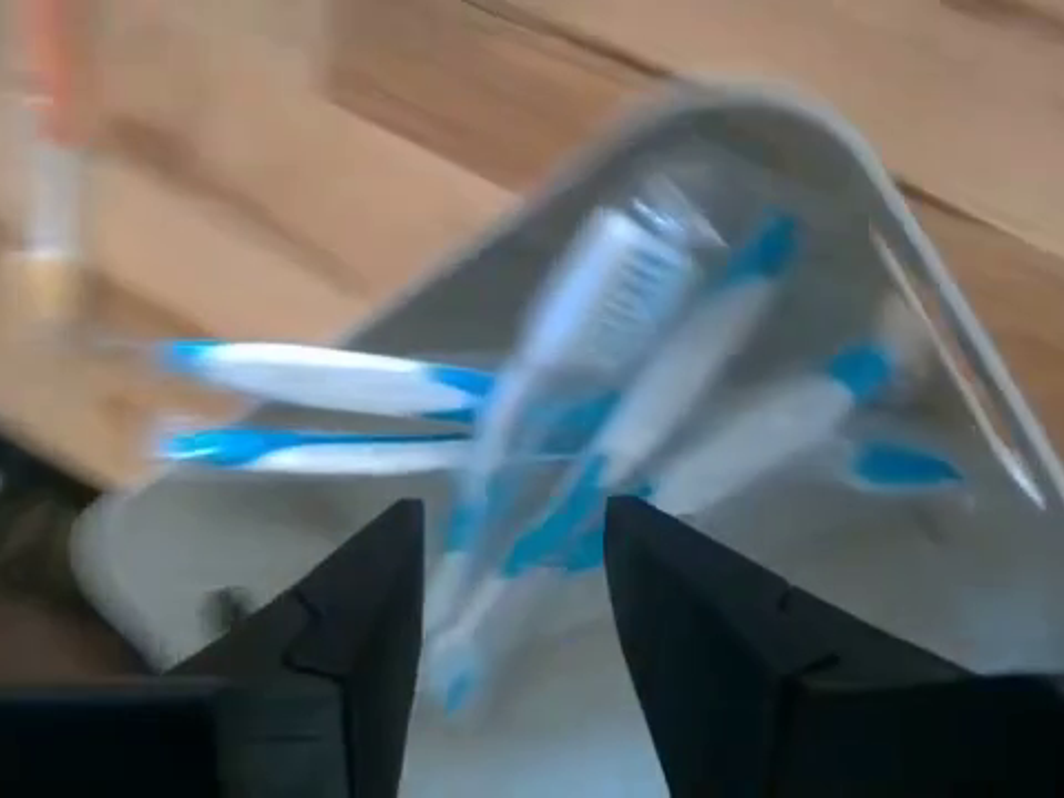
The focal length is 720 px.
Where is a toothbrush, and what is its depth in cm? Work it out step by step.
Location: (322, 377)
Edge pixels: (319, 406), (326, 349)
Size in pixels = sqrt((326 - 319)^2 + (406 - 349)^2) = 57 px
Real size ≈ 1.3 cm
Depth = focal length * real size / size in pixels = 720 * 1.3 / 57 = 16.4 cm
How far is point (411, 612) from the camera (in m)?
0.087
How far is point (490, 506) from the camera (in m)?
0.170
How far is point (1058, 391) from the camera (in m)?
0.175
